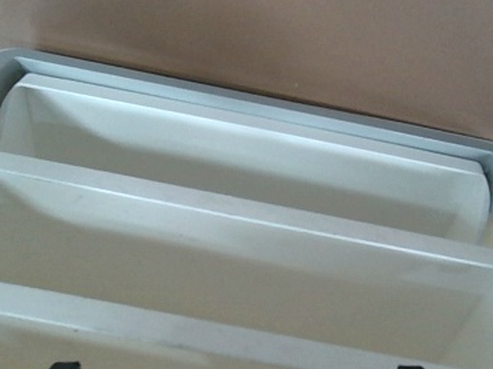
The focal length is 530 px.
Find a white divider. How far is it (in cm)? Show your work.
Pixel: (216, 150)
Edges: (2, 108), (487, 204)
Span in the image = √((487 - 2)² + (204 - 108)²) = 494 px
Real span ≈ 25.1 cm
Depth = focal length × real span / span in the image = 530 × 25.1 / 494 = 26.9 cm
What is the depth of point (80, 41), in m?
0.288
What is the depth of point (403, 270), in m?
0.236
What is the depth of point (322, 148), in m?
0.282
